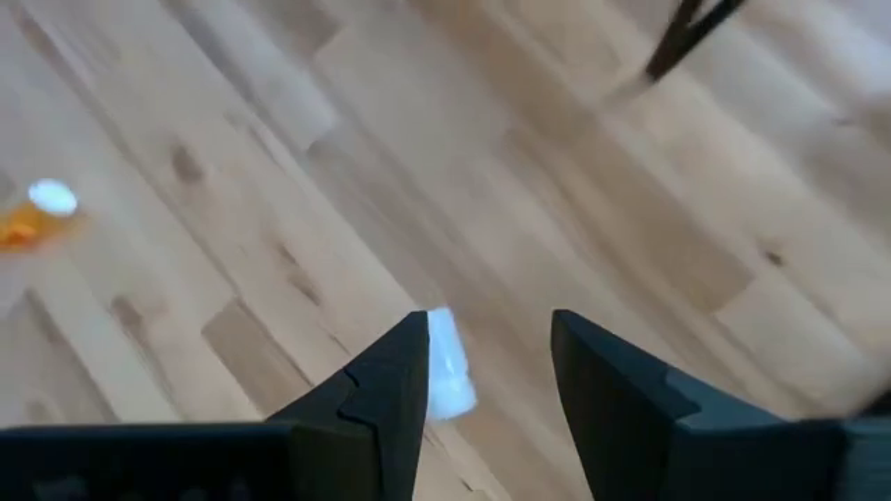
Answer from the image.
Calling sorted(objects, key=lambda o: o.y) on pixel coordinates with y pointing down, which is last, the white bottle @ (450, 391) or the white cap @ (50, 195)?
the white bottle
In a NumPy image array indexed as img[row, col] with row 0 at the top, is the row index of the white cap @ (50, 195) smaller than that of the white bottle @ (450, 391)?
yes
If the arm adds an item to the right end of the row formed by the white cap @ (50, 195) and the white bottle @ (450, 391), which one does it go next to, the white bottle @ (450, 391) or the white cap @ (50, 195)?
the white bottle
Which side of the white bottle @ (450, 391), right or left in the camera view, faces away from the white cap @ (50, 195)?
right
